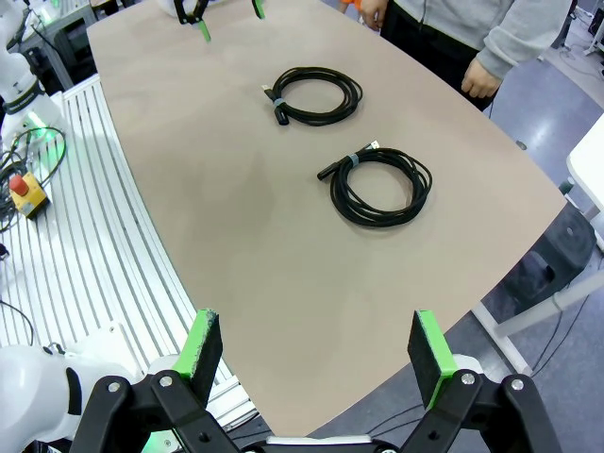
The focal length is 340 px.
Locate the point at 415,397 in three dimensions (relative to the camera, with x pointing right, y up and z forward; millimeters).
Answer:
(427, -625, 1166)

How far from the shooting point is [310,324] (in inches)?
15.35

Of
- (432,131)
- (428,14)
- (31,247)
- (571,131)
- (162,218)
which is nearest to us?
(162,218)

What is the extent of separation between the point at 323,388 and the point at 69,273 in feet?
1.77

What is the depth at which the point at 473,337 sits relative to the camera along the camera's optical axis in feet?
4.06

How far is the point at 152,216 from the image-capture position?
454 millimetres

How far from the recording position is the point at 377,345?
378 millimetres

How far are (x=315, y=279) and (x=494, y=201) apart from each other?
30.6cm

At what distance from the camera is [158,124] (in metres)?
0.54

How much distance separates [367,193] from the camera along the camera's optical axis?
47.4 centimetres

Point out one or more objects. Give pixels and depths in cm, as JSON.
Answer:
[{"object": "red emergency button", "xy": [23, 191], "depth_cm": 56.8}]

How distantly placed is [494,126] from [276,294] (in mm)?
500

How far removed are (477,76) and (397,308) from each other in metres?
0.64

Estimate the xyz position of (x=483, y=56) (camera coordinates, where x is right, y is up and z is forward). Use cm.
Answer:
(41.9, 41.9, 64.5)

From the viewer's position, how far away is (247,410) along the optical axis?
46.8 cm

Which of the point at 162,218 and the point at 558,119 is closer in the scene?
the point at 162,218

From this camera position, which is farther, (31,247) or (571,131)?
(571,131)

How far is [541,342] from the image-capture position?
120.0 centimetres
